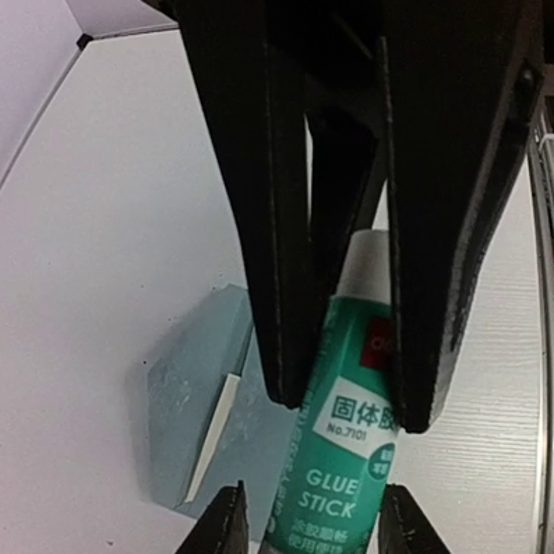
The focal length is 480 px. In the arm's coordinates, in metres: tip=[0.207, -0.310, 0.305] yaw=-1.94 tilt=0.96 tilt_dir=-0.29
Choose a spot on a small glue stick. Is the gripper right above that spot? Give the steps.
Small glue stick: at (339, 458)
Where the gripper would land: (315, 508)
Error right in the image ≈ 0.007 m
Error up in the image ≈ 0.008 m
Image right, in the arm's axes = (cos(yaw), sin(yaw)) = (cos(-1.94), sin(-1.94)) = (-0.361, -0.933)
Image up, in the arm's axes = (-sin(yaw), cos(yaw)) = (0.933, -0.361)
Move = error right × image right + error up × image up = 0.007 × (-0.361, -0.933) + 0.008 × (0.933, -0.361) = (0.005, -0.009) m
Target = tip + move = (0.207, -0.310) + (0.005, -0.009) = (0.212, -0.319) m
Distance to move = √(0.005² + (-0.009)²) = 0.010 m
Lined up (within 0.02 m)? 0.010 < 0.02, so yes
